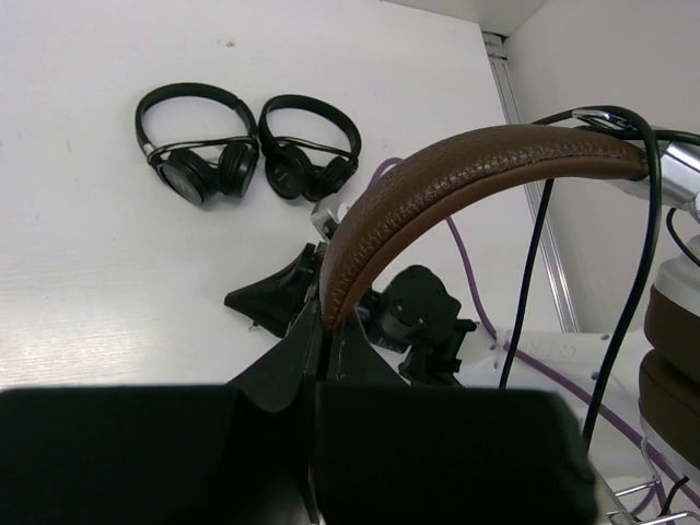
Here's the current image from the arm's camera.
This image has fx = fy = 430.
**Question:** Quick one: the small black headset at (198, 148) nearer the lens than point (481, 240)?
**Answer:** Yes.

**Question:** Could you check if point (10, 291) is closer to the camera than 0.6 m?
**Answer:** Yes.

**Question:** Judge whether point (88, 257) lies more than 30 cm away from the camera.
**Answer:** Yes.

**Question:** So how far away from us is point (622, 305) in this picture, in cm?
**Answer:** 75.3 cm.

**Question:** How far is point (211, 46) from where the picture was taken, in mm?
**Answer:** 602 mm.

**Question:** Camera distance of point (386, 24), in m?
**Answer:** 0.762 m.

